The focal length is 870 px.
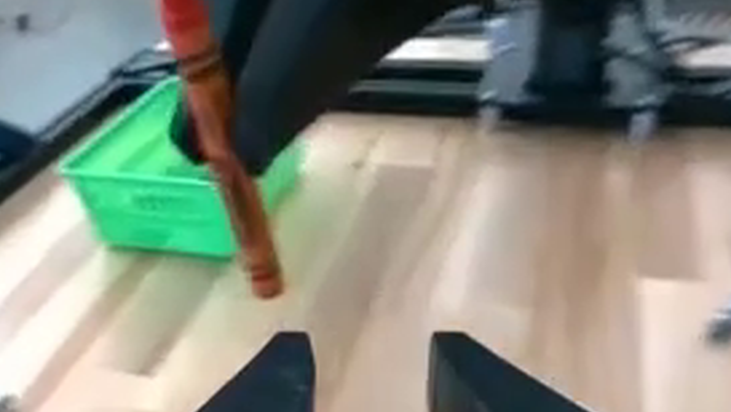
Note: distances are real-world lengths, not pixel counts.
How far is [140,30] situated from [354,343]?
3618 millimetres

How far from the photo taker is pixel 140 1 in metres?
4.192

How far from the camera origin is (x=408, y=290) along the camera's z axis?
0.469 m

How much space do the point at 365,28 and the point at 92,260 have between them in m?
0.371

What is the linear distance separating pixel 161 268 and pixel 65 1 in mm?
4155

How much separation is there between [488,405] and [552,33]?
0.585 m

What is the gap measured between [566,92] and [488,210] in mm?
150

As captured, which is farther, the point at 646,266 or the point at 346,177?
the point at 346,177

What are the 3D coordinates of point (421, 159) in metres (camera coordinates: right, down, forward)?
(0.038, -0.032, 0.610)

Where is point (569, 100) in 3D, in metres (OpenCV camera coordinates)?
(0.144, -0.076, 0.637)

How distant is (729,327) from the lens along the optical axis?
1.401ft

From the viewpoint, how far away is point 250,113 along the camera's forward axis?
172 mm

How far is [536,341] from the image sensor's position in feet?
1.400

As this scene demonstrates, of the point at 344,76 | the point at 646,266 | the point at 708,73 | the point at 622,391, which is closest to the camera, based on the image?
the point at 344,76

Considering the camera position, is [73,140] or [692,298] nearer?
[692,298]

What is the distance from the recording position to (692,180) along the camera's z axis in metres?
0.562

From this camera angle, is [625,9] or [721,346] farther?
[625,9]

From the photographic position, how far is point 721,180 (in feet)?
1.839

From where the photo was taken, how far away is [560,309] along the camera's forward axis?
449mm

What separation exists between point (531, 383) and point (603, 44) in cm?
58.1

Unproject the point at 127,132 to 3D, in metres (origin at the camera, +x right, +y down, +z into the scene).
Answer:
(-0.156, -0.048, 0.556)

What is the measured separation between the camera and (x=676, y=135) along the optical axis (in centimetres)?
62.3

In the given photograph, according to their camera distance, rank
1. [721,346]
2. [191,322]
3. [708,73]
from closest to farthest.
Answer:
[721,346] → [191,322] → [708,73]
